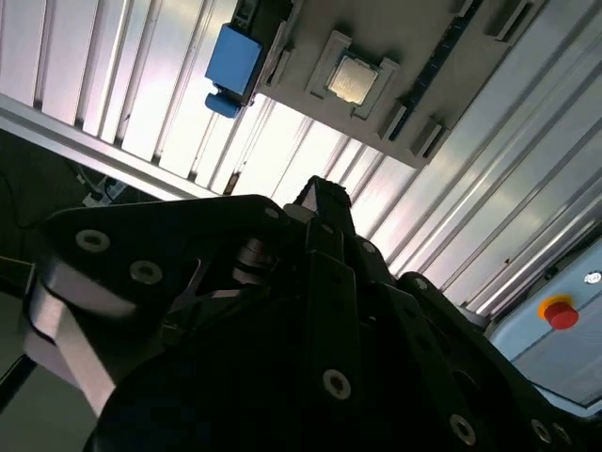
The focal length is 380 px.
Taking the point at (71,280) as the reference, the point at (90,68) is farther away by 0.274 m.
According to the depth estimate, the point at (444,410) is 0.068 m from the camera.
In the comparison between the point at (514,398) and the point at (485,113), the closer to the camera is the point at (514,398).
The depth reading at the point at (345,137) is 0.363 m.
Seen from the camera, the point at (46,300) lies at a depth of 0.071 m.
